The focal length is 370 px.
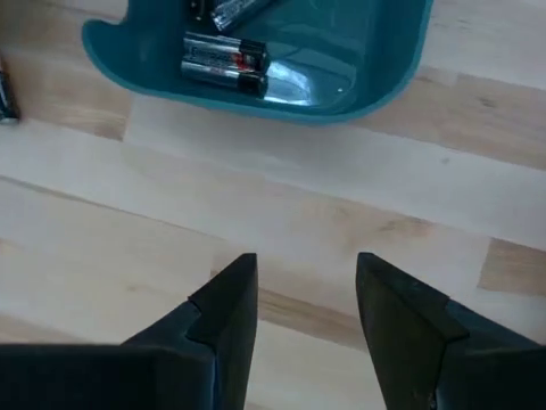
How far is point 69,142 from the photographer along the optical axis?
9.82 inches

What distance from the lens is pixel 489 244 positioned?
213 millimetres

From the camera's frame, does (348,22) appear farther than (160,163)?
No

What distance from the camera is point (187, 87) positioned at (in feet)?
0.746

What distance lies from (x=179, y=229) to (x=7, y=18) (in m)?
0.189

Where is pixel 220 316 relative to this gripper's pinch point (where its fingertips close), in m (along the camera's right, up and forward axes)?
(-0.020, 0.000, -0.041)

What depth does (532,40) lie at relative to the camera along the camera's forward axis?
20.6cm

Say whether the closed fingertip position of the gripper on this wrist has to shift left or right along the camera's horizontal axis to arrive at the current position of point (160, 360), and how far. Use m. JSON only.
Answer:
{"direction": "left", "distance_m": 0.021}

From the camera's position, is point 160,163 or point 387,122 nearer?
point 387,122

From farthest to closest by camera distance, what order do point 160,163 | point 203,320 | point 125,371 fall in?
point 160,163
point 203,320
point 125,371

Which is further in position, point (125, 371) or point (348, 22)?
point (348, 22)

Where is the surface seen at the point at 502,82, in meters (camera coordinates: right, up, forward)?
(0.130, 0.069, 0.209)

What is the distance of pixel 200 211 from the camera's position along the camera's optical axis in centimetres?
23.7

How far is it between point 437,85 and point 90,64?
0.220 m

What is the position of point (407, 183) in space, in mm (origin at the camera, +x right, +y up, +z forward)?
(79, 12, 218)

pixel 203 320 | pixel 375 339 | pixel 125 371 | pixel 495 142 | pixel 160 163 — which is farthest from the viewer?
pixel 160 163

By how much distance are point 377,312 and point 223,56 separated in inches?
7.14

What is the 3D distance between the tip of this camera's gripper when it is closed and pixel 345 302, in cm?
12.8

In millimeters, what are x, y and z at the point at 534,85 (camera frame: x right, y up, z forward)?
(146, 67, 207)

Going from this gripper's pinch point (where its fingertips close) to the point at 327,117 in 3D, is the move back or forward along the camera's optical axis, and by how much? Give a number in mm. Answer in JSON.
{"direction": "forward", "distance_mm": 41}

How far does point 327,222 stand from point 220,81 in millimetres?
107

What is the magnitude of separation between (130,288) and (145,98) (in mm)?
126

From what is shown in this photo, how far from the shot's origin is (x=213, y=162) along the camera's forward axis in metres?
0.235

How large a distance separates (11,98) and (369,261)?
0.887ft

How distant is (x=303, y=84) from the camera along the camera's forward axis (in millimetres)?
223

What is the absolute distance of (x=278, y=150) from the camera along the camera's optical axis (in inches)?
9.02

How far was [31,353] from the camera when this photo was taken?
35mm
